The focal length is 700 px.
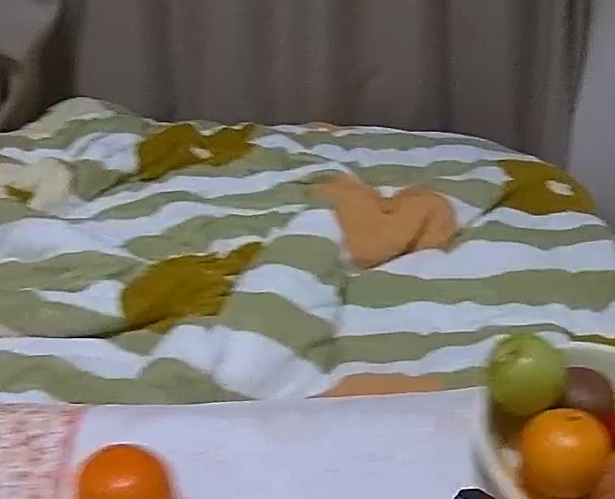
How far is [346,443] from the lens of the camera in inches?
17.13

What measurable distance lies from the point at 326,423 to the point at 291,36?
115.2 cm

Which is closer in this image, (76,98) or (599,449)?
(599,449)

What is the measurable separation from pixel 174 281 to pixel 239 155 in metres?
0.45

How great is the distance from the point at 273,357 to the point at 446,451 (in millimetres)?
331

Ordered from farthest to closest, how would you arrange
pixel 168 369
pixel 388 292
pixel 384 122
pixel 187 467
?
pixel 384 122
pixel 388 292
pixel 168 369
pixel 187 467

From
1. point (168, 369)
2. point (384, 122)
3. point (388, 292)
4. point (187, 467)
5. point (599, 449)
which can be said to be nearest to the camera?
point (599, 449)

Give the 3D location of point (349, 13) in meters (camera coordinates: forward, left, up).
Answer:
(1.440, -0.097, 0.506)

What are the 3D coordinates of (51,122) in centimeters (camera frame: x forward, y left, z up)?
(130.9, 49.8, 26.1)

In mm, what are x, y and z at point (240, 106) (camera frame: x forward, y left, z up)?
(1533, 143, 319)

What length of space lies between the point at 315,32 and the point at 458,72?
35.5 cm

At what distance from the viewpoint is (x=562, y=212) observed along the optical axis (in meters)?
1.12

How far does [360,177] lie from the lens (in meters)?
1.21

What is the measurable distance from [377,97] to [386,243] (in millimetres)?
647

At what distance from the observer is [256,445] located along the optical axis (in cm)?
42.9

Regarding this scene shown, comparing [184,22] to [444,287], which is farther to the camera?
[184,22]

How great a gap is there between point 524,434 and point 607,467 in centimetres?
6.1

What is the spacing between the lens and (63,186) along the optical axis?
3.644 ft

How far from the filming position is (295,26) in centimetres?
143.8

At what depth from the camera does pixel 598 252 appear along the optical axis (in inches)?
39.49

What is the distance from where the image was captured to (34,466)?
1.299 ft

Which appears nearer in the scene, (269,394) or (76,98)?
(269,394)

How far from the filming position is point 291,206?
106.1cm
